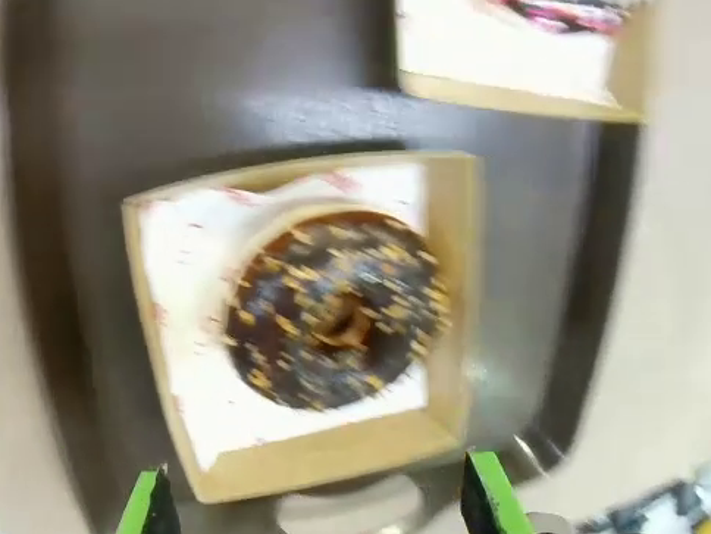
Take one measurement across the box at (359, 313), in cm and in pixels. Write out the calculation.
Real span ≈ 13.4 cm
Edges: (148, 350), (475, 294)
Apparent span = √((475 − 148)² + (350 − 294)²) = 332 px
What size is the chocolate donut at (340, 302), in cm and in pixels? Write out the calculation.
Real span ≈ 8.9 cm
Edges: (239, 375), (425, 246)
Apparent span = √((425 − 239)² + (375 − 246)²) = 226 px
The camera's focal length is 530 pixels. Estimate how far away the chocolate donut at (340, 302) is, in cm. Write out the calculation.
Distance = focal length × real span / apparent span = 530 × 8.9 / 226 = 20.9 cm
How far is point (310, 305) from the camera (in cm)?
19.4
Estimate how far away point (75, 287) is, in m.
0.212
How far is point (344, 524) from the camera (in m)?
0.293
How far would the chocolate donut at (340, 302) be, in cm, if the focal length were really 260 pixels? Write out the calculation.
Distance = focal length × real span / apparent span = 260 × 8.9 / 226 = 10.2 cm
